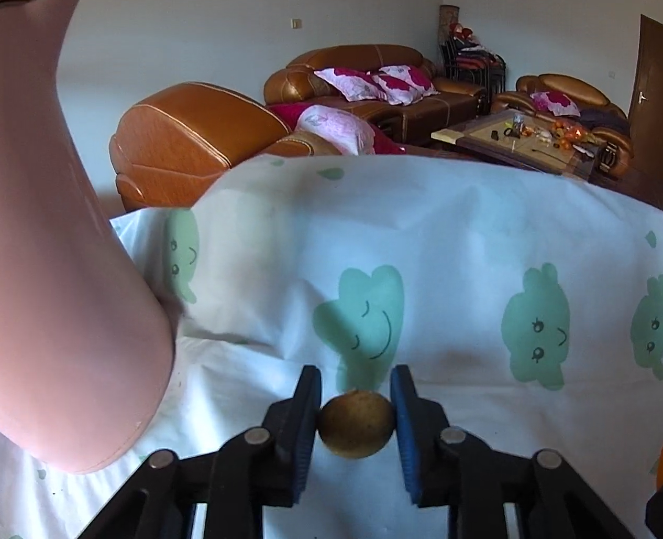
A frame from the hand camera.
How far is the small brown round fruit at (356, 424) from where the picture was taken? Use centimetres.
9.5 cm
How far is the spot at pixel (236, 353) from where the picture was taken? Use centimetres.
14.3 cm
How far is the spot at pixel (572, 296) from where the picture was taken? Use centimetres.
13.9 cm
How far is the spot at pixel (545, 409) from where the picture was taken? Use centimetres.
11.9 cm
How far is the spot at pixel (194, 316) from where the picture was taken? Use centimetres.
17.6 cm
